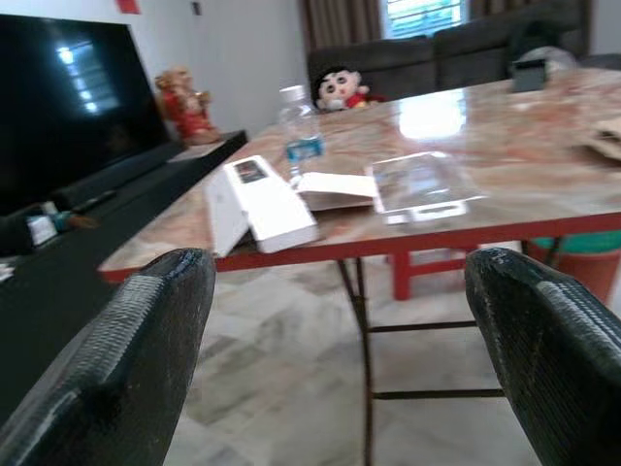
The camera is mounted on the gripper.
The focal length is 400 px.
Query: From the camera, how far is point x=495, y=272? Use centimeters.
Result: ~8.3 centimetres
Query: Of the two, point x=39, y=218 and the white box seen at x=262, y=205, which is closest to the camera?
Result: the white box seen at x=262, y=205
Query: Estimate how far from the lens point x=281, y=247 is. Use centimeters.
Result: ~40.4 centimetres
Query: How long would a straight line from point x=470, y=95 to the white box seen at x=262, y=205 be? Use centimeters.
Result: ~76.7 centimetres
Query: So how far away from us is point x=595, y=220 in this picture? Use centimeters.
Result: ~35.7 centimetres
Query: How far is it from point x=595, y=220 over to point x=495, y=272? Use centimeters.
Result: ~35.0 centimetres
